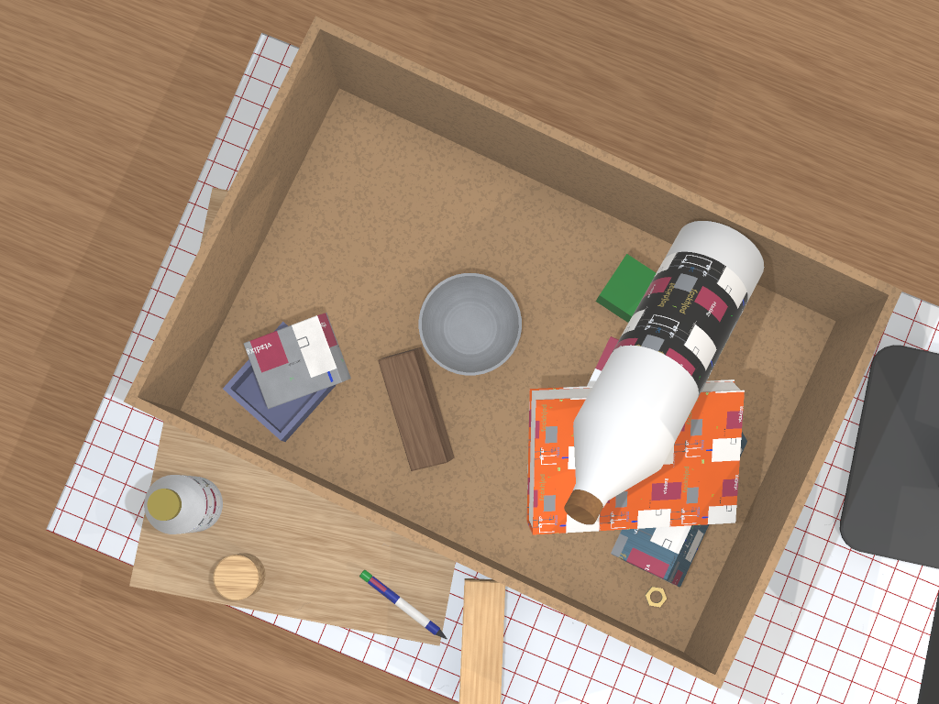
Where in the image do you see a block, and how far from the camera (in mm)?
(481, 642), 1622 mm

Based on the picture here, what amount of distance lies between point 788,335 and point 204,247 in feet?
2.039

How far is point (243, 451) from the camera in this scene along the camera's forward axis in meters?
1.466

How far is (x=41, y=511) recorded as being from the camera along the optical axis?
2.286 metres

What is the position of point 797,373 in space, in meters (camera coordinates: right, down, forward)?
(0.344, 0.023, 1.689)

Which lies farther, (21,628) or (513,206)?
(21,628)

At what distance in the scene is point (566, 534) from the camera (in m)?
1.674

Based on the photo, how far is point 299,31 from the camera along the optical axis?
2350mm

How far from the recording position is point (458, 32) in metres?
2.349

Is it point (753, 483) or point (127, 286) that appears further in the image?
point (127, 286)

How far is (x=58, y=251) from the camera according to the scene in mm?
2321

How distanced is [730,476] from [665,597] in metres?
0.181

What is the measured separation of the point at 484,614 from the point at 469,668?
0.056 meters

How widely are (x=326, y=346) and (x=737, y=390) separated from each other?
409 millimetres

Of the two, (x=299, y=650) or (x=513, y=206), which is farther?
(x=299, y=650)

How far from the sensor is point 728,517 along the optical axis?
1.560 metres

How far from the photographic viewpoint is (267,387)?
163.6 centimetres

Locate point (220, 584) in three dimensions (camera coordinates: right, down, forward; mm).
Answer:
(-250, 233, 1616)
